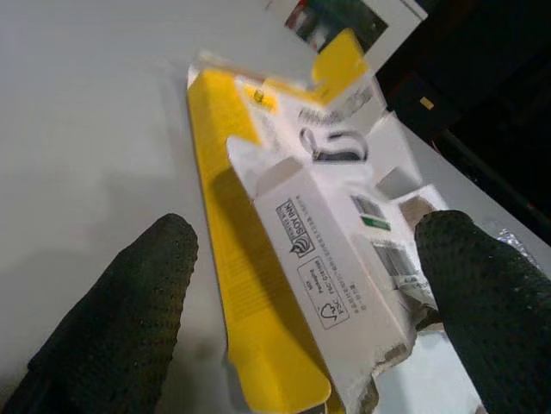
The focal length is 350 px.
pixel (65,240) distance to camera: 11.6 centimetres
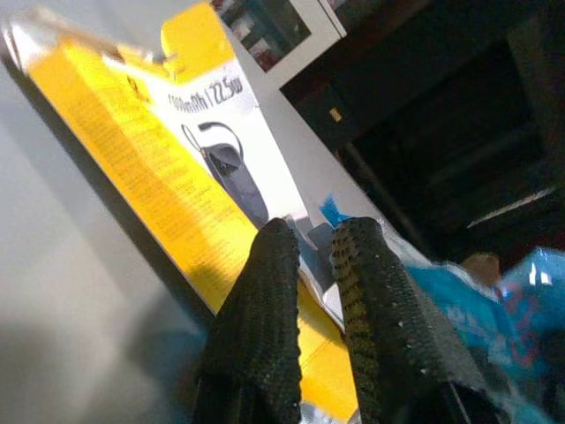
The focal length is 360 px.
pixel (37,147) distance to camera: 11.4 centimetres
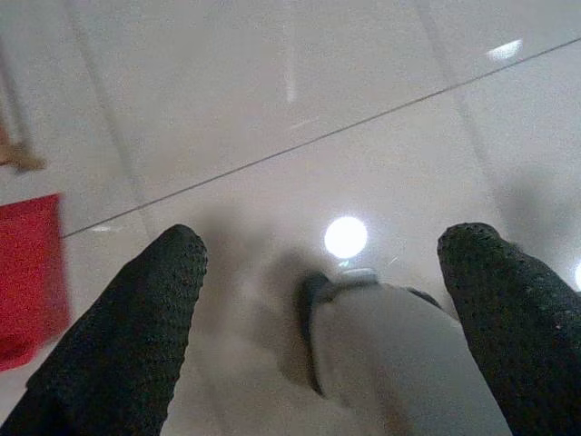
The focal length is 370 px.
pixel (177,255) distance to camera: 8.4 centimetres
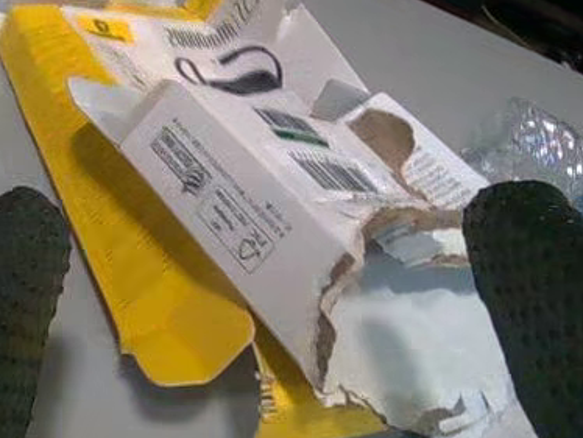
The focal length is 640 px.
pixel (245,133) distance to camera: 14.5 centimetres
